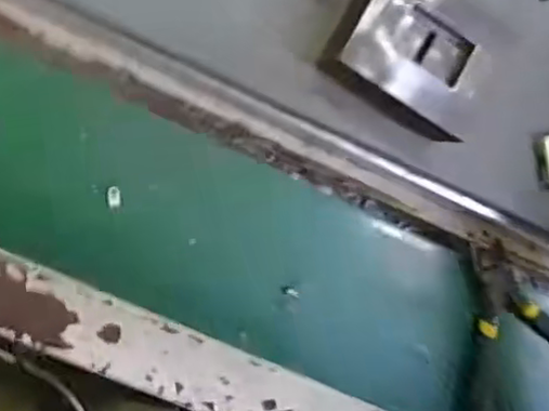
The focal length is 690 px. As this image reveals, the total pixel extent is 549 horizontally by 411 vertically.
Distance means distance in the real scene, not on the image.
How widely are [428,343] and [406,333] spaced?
0.013 meters

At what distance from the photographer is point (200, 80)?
36.7cm

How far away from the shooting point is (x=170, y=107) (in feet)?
1.228

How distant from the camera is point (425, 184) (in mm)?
415

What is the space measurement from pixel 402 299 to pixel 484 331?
4.7 centimetres

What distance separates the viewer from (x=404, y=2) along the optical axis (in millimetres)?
359

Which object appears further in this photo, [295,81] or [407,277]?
[407,277]

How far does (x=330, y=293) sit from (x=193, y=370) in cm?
9.9

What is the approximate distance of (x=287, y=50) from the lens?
361 mm

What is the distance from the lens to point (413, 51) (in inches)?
14.52

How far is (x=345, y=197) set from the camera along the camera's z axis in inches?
17.43

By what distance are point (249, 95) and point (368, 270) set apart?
0.143 m

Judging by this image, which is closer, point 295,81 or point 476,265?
point 295,81

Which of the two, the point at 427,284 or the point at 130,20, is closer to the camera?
the point at 130,20

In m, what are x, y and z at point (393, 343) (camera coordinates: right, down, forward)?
(0.064, 0.079, 0.461)

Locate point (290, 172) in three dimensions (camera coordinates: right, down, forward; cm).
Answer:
(0.7, -2.1, 42.0)

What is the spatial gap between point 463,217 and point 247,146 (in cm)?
13.0

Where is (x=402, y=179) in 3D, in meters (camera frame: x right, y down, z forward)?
(0.065, -0.017, 0.410)

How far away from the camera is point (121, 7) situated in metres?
0.341

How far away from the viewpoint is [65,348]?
1.196 feet
